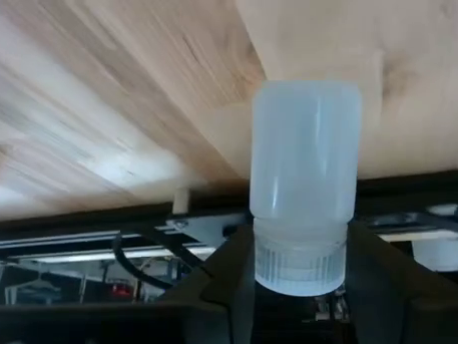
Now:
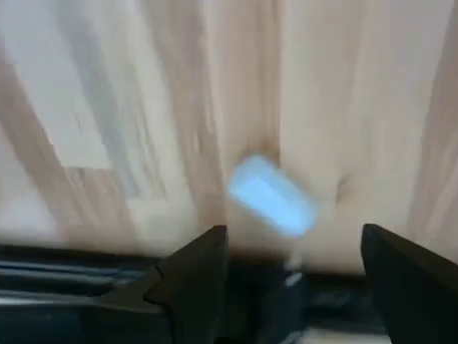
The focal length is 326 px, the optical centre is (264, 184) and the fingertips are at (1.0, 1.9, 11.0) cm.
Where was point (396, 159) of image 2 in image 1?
out of view
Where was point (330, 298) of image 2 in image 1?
[395, 219]
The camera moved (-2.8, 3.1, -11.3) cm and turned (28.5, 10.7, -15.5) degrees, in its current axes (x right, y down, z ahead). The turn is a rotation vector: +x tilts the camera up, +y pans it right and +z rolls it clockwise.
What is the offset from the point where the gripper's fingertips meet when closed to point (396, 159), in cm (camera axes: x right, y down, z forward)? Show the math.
Match in image 1: out of view, so can't triangulate
Depth ≈ 23.0 cm
Right of the camera = (x - centre x) · depth / focal length = (396 - 264) · 23.0 / 326 = 9.3 cm
Down from the camera = (y - centre y) · depth / focal length = (159 - 184) · 23.0 / 326 = -1.8 cm
From the fingertips = (right, down, depth) - fingertips = (9.3, -1.8, 23.0) - (1.0, 1.9, 11.0) = (8.3, -3.7, 12.0) cm
Is that point where the fingertips would close? no
